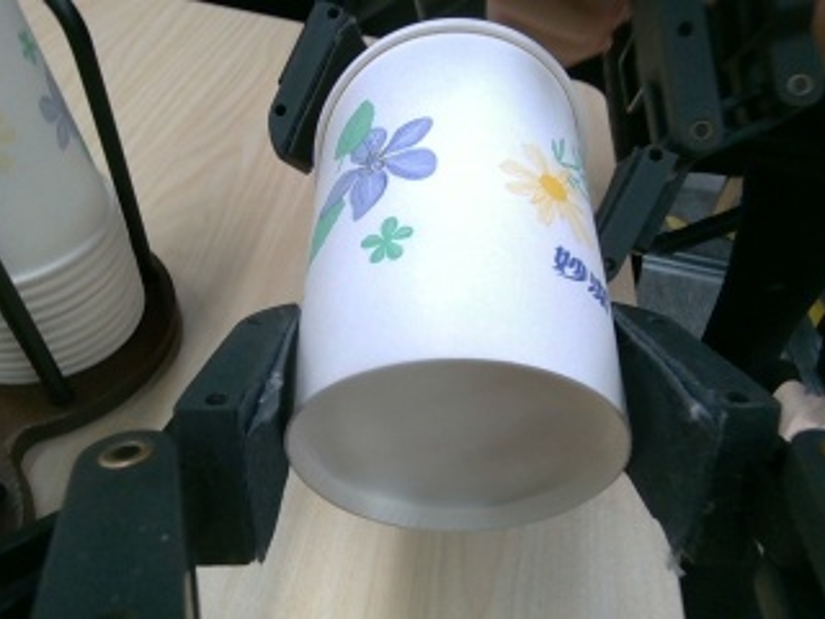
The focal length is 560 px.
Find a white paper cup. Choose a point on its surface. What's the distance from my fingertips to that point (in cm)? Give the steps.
Where the fingertips would meet: at (445, 346), depth ≈ 11.4 cm
White paper cup: at (457, 321), depth ≈ 6.9 cm
Ahead = object depth - fingertip depth = 6.9 - 11.4 = -4.5 cm
Right of the fingertips ≈ -0.2 cm
Down from the fingertips ≈ -0.6 cm
Distance = √(ahead² + right² + down²) = √((-4.5)² + (-0.2)² + (-0.6)²) = 4.5 cm
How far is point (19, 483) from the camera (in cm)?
18.2
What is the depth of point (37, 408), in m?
0.20
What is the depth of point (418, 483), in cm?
9.0
